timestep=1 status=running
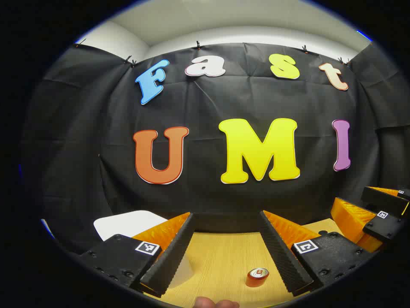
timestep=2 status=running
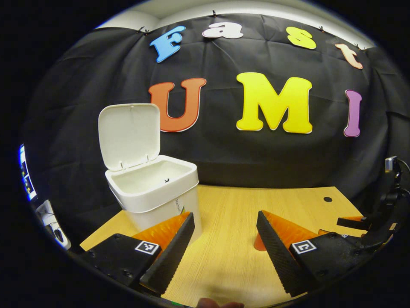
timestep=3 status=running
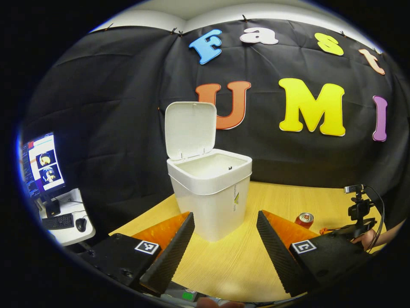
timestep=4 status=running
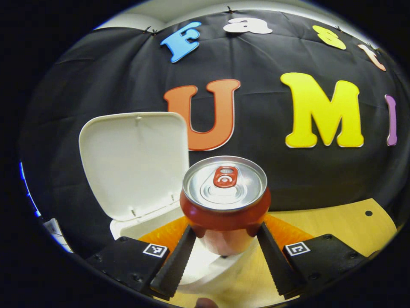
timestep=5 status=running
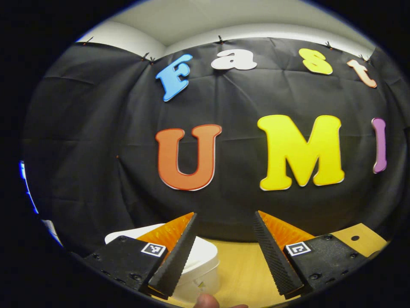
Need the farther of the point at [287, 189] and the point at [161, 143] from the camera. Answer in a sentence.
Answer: The point at [161, 143] is further away.
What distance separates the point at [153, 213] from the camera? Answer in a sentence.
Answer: Its depth is about 60.7 cm.
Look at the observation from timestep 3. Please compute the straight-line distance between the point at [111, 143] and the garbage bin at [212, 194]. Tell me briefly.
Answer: Somewhere around 69.8 cm.
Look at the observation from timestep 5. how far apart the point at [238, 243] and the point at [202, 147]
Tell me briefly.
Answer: About 51.9 cm, straight-line.
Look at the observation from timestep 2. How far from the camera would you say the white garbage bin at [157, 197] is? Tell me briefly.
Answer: About 22.8 cm from the camera.
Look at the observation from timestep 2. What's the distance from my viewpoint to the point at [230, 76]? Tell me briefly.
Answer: 50.2 cm.
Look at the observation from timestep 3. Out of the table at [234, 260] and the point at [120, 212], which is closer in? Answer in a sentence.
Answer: Pretty sure it's the table at [234, 260].
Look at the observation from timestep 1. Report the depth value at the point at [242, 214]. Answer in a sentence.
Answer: It's about 52.5 cm away.
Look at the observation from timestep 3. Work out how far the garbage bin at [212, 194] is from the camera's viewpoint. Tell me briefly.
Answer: 27.6 cm or so.
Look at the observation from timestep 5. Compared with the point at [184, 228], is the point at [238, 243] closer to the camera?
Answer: No.
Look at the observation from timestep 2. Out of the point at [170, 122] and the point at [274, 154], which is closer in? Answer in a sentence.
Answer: That's the point at [274, 154].
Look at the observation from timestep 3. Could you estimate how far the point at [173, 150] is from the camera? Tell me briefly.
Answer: 38.1 cm.
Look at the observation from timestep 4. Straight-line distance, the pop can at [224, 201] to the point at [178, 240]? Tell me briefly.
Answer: 5.7 cm
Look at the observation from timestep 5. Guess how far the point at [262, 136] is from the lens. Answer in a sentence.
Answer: It's 44.0 cm away.
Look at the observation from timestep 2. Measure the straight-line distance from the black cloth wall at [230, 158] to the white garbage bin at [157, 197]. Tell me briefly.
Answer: Just about 42.6 cm.
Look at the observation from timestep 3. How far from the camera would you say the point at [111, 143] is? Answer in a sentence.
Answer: It's 65.5 cm away.
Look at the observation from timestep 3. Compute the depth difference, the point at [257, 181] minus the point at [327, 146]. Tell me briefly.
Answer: Just about 28.8 cm.
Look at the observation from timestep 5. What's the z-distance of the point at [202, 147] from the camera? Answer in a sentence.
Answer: The depth is 53.2 cm.
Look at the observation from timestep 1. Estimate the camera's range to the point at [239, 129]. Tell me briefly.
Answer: 53.1 cm, roughly.
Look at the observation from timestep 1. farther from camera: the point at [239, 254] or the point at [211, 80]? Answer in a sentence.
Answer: My answer is the point at [211, 80].
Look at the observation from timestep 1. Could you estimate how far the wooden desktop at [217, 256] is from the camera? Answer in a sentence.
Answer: I'd estimate 41.1 cm.
